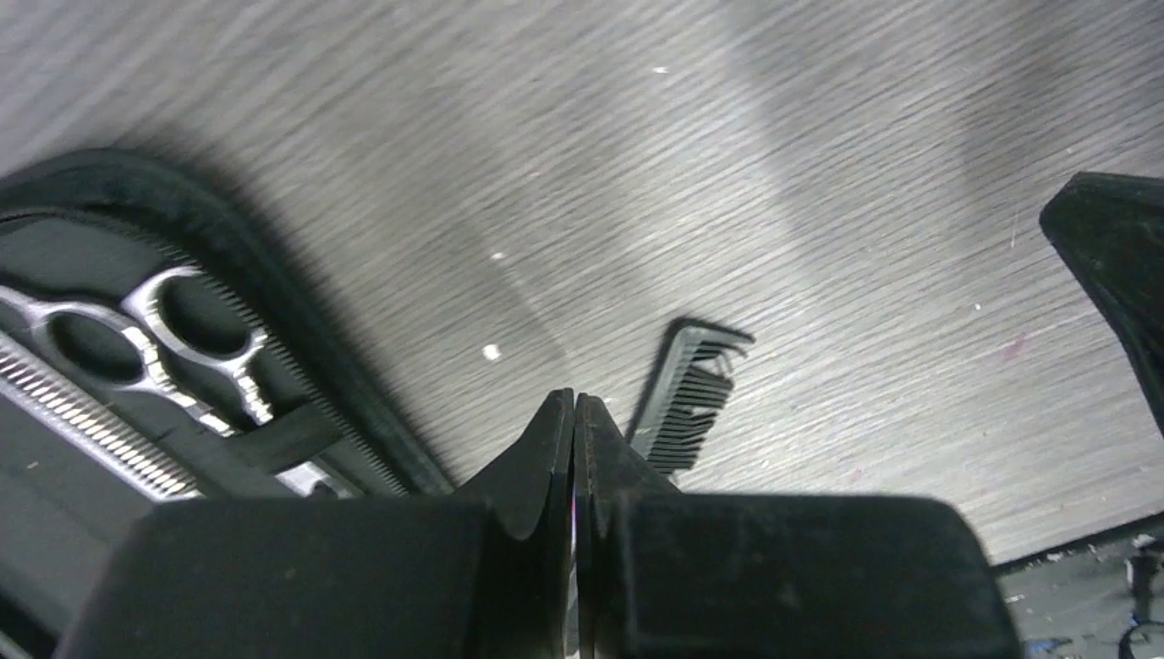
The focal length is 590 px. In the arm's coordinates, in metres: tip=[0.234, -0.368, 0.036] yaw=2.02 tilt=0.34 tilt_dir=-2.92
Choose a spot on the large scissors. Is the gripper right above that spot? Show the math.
Large scissors: at (139, 323)
Spot straight below the gripper: (565, 362)
Offset right in the picture ≈ -0.100 m
Offset up in the picture ≈ 0.024 m
Picture right, in the arm's axes = (cos(yaw), sin(yaw)) = (cos(2.02), sin(2.02)) = (-0.434, 0.901)
Picture up, in the arm's axes = (-sin(yaw), cos(yaw)) = (-0.901, -0.434)
Move = offset right × picture right + offset up × picture up = -0.100 × (-0.434, 0.901) + 0.024 × (-0.901, -0.434) = (0.022, -0.101) m
Target = tip + move = (0.234, -0.368) + (0.022, -0.101) = (0.256, -0.469) m
Length of the move = √(0.022² + (-0.101)²) = 0.103 m
Lined up (within 0.02 m)? 0.103 ≥ 0.02, so no
